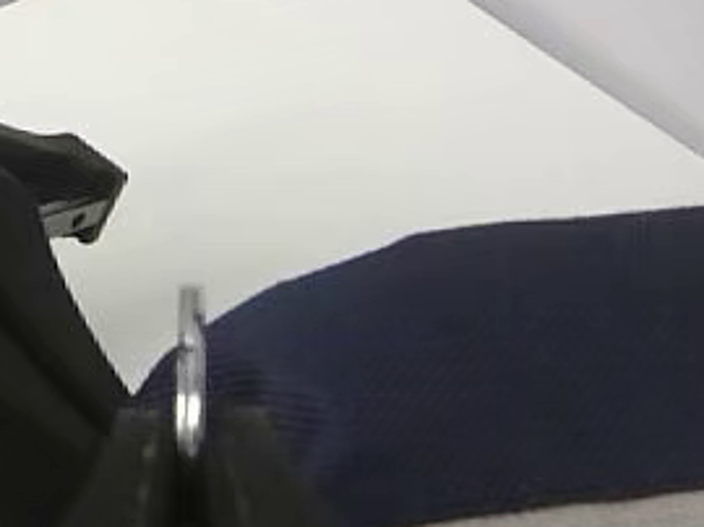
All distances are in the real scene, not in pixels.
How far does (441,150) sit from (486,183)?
1.29 inches

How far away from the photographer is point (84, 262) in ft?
1.88

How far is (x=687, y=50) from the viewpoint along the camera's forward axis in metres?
0.58

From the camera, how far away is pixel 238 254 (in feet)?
1.86

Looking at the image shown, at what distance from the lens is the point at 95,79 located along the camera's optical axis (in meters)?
0.69

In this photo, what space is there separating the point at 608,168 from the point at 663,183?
25 millimetres

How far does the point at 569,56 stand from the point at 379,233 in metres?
0.16

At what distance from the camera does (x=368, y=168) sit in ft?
1.99

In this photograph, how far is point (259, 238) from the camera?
575mm

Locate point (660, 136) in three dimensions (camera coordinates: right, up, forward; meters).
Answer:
(0.140, 0.058, 0.608)

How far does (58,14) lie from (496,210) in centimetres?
31.3

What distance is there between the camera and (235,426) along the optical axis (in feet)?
0.36

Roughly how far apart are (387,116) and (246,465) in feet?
1.78

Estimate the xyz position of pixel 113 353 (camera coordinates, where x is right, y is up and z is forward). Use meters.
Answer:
(-0.100, -0.038, 0.529)

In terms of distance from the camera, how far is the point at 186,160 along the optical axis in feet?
2.05

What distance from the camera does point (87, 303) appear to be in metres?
0.55

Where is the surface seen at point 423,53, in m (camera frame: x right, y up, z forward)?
(0.037, 0.110, 0.676)
